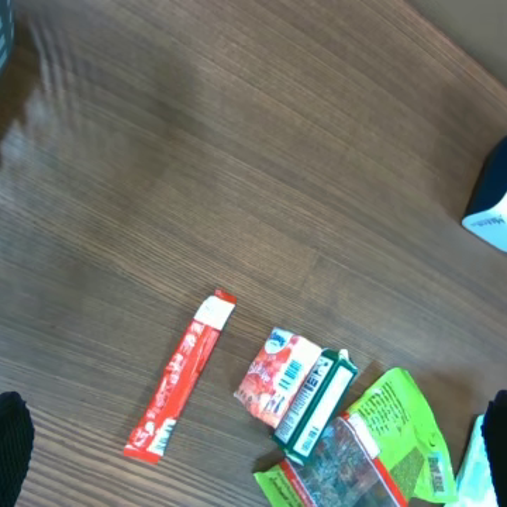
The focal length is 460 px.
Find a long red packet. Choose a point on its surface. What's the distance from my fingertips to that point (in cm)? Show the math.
Where the fingertips would meet: at (255, 416), depth ~ 9.5 cm
Long red packet: at (148, 441), depth ~ 37.3 cm
Forward = object depth - fingertip depth = 37.3 - 9.5 = 27.8 cm
Right of the fingertips ~ -9.0 cm
Down from the fingertips ~ 12.0 cm
Straight-line distance = sqrt(forward**2 + right**2 + down**2) = sqrt(27.8**2 + (-9.0)**2 + 12.0**2) = 31.6 cm
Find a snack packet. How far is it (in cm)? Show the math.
Pixel: (289, 354)
Edges: (253, 414), (299, 336)
Size in the image = sqrt((299 - 253)**2 + (414 - 336)**2) = 91 px
Physical size ~ 7.2 cm
Depth = focal length * physical size / size in the image = 460 * 7.2 / 91 = 36.4 cm
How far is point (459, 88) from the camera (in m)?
0.496
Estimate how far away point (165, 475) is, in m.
0.387
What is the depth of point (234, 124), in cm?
40.9
